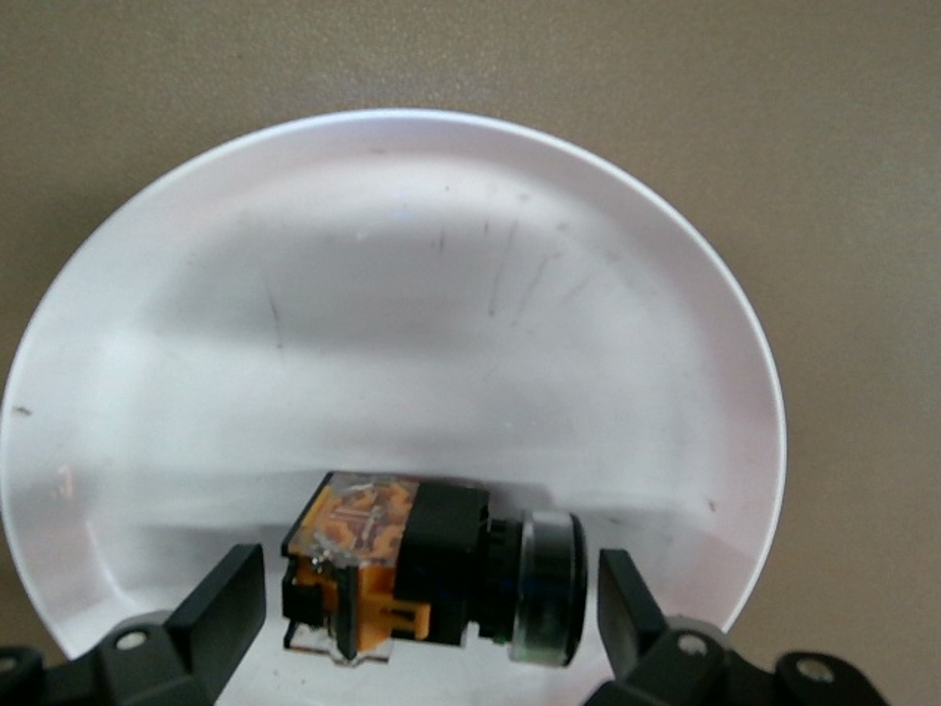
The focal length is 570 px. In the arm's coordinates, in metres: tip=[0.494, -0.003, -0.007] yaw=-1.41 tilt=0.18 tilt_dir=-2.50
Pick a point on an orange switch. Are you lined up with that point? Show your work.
Orange switch: at (427, 567)
Where the gripper would land: (436, 562)
Error right in the image ≈ -0.003 m
Error up in the image ≈ 0.025 m
Image right, in the arm's axes = (cos(yaw), sin(yaw)) = (cos(-1.41), sin(-1.41)) = (0.160, -0.987)
Image up, in the arm's axes = (-sin(yaw), cos(yaw)) = (0.987, 0.160)
Move = error right × image right + error up × image up = -0.003 × (0.160, -0.987) + 0.025 × (0.987, 0.160) = (0.024, 0.007) m
New position = tip + move = (0.494, -0.003) + (0.024, 0.007) = (0.518, 0.004) m
Distance to move = √(0.024² + 0.007²) = 0.025 m
Lined up (within 0.02 m)? 0.025 ≥ 0.02, so no
